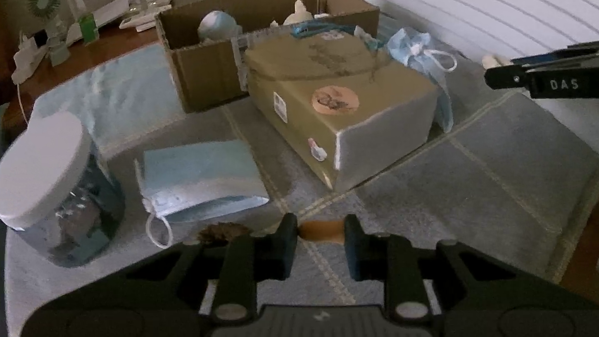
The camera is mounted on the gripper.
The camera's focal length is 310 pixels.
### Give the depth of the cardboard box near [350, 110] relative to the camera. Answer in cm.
The cardboard box near [350, 110] sits about 18.4 cm away.

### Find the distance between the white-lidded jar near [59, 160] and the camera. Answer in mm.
Close to 141 mm.

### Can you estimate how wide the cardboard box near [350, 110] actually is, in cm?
Around 10.7 cm across.

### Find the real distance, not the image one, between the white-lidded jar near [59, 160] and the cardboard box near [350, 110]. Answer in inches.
It's about 7.5 in.

